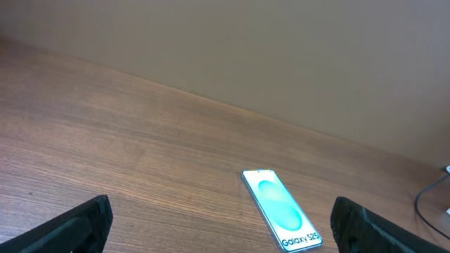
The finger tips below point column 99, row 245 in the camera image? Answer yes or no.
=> no
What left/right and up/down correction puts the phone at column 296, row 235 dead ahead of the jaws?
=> 9.8 cm to the right, 19.8 cm down
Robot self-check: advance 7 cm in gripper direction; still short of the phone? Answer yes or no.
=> yes
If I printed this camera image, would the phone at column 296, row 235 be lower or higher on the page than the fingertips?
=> lower
